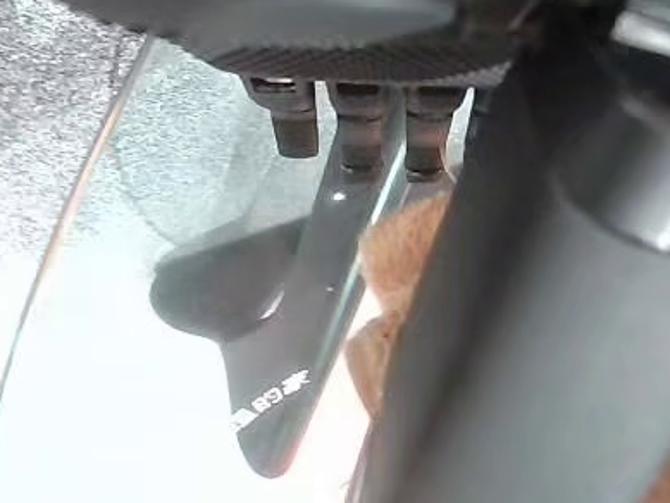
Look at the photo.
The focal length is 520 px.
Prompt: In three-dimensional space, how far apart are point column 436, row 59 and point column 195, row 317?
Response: 20.4 cm

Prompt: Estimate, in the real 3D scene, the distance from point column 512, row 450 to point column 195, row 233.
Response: 24.6 cm

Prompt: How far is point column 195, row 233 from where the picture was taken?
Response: 29.3 cm

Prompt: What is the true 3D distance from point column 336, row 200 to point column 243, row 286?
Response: 5.5 cm

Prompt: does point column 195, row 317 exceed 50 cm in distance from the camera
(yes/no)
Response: no

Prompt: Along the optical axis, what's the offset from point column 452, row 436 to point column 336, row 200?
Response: 15.9 cm

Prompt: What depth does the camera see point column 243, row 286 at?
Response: 23.5 cm

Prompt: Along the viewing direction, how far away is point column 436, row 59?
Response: 7.0 cm

